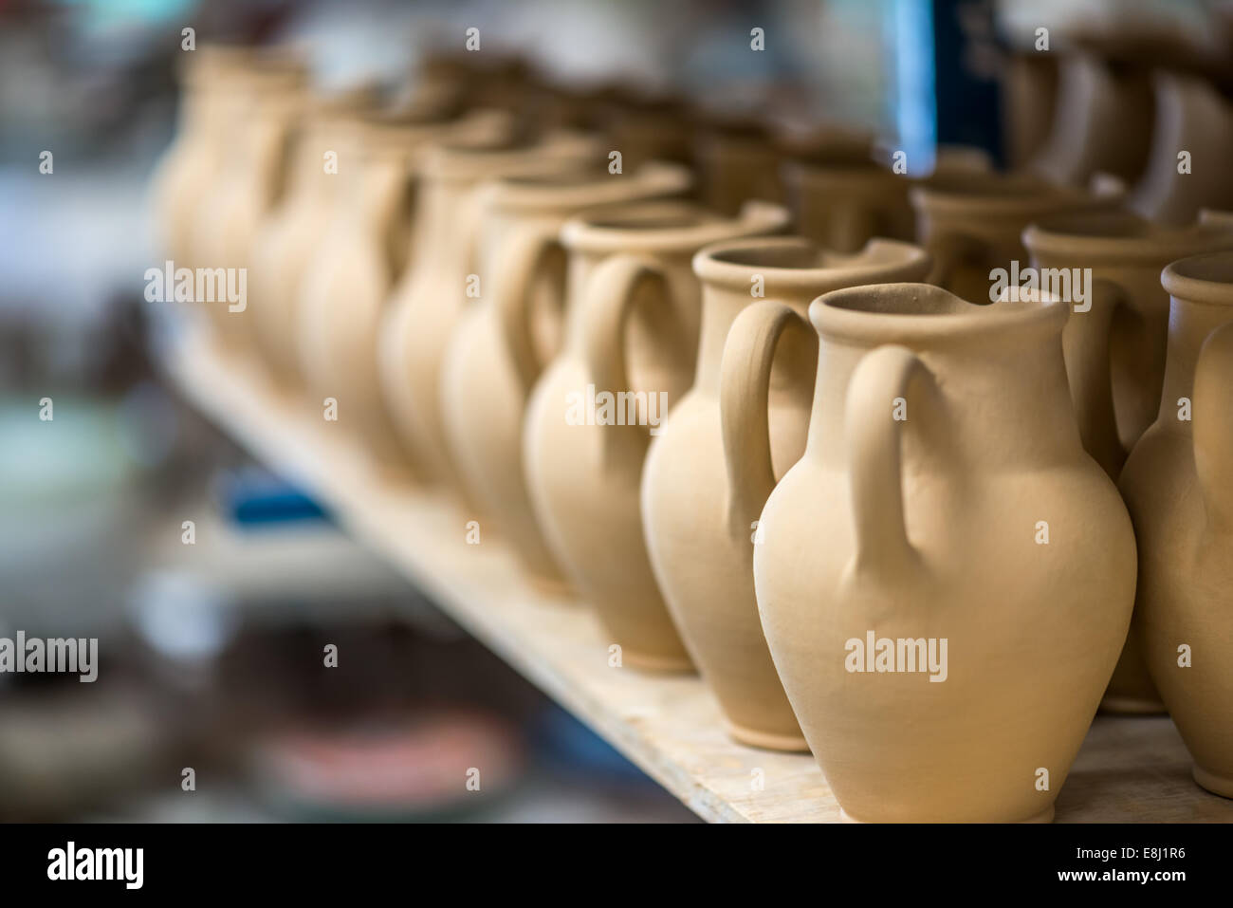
### Depth of the pitcher neck at x=962, y=402 from the viewer? Use centimeters. A rough figure will do. Answer in JSON.
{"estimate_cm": 100}

### Compute the depth of the pitcher rim at x=929, y=323 in camera coordinates. Use centimeters. A rough figure will do. Answer in JSON.
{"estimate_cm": 98}

### camera to the pitcher handle at x=751, y=403 distance pls
Use centimeters. A rough figure will do. Answer in JSON.
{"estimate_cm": 106}

### Which sits closer to the camera, the unglazed ceramic jug at x=942, y=558 or the spot at pixel x=959, y=214, in this frame? Answer in JSON.
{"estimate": "unglazed ceramic jug at x=942, y=558"}

### What is the direct line distance between the pitcher rim at x=929, y=323 and the pitcher neck at x=962, y=402? Use centimeters. A rough figure will do. Answer in JSON.
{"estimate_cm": 3}

### Range to the spot at pixel x=1112, y=526? Use centimeters. A rough figure will do. Answer in JSON.
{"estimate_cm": 100}

